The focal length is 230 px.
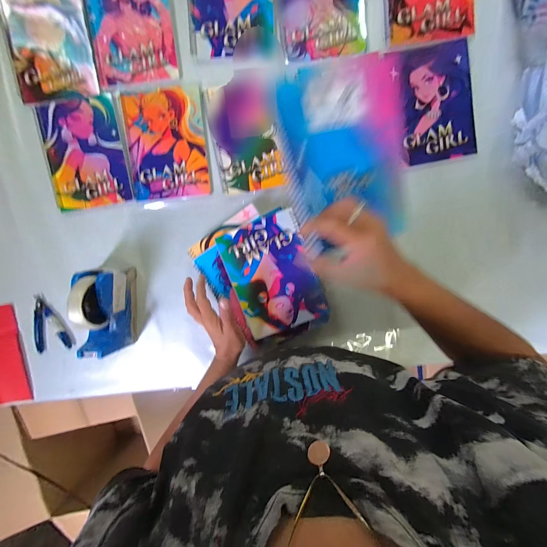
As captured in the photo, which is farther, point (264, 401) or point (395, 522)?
point (264, 401)

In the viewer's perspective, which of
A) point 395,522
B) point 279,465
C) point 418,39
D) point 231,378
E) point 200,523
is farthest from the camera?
point 418,39

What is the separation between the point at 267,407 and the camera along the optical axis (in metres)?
0.227

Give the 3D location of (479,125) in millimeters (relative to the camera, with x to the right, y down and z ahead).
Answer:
(371, -267, 422)

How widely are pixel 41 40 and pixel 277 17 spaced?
16.75 inches

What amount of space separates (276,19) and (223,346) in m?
0.574

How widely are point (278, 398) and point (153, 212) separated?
1.323 ft

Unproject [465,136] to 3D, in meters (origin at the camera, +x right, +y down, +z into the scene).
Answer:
(0.345, -0.246, 0.421)

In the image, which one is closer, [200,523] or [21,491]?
[200,523]

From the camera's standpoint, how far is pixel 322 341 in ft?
1.550

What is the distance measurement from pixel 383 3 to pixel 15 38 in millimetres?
655

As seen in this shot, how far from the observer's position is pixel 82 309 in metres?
0.375

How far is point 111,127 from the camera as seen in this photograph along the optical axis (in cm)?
43.7

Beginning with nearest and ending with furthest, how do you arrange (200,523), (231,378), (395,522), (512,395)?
(395,522), (200,523), (512,395), (231,378)

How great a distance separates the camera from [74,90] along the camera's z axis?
432 mm

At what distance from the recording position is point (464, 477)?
160mm

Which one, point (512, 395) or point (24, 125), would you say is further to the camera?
point (24, 125)

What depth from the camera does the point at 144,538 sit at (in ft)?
0.558

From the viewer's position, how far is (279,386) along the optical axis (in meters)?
0.259

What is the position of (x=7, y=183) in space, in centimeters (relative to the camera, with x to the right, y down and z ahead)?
(-51.5, -17.5, 45.2)

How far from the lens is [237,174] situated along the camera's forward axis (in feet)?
1.453

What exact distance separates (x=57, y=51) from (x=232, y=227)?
0.447 metres

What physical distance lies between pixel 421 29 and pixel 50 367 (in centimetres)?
96.2
